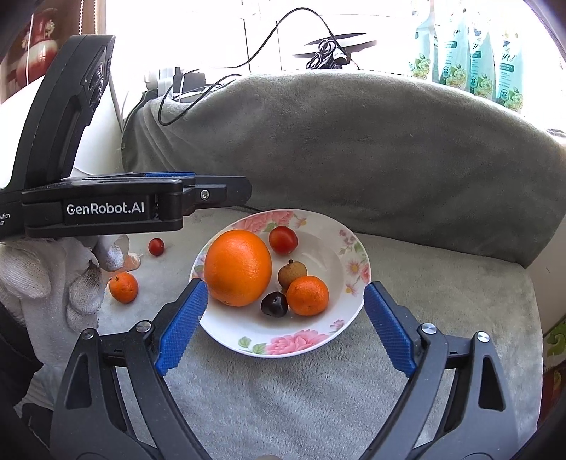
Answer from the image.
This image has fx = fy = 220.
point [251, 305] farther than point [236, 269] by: 27 mm
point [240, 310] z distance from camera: 195 mm
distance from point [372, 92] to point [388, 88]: 16 mm
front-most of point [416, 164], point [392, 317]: point [392, 317]
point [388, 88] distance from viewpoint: 159 mm
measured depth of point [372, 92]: 167 mm
